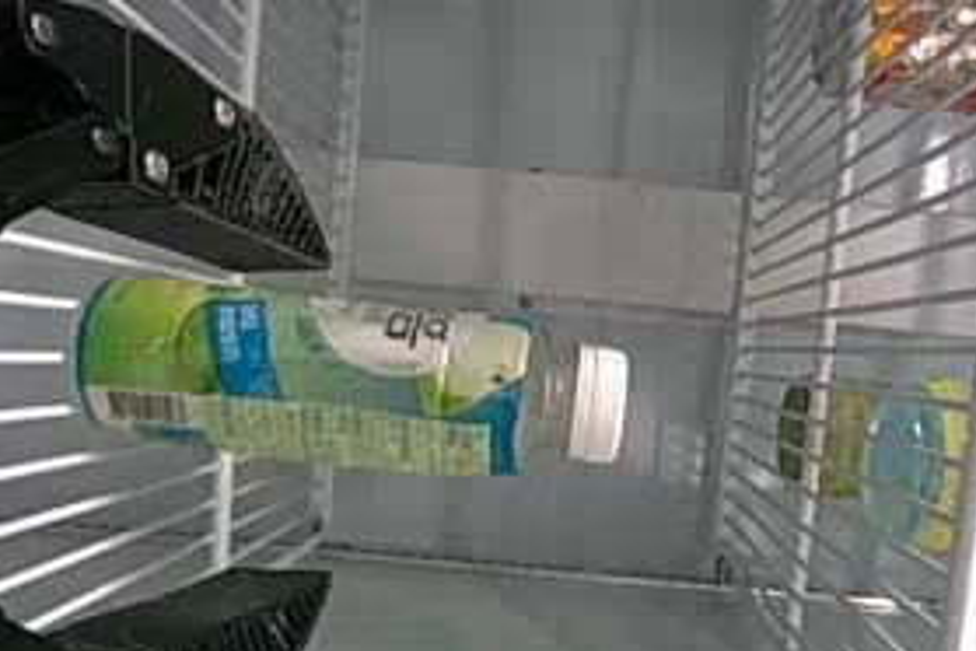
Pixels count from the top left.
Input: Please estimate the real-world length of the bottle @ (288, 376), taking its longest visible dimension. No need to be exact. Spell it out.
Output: eighteen centimetres
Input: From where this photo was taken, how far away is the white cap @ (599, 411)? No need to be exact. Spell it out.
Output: twenty-six centimetres
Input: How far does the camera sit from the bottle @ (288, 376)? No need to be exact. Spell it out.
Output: twenty-four centimetres
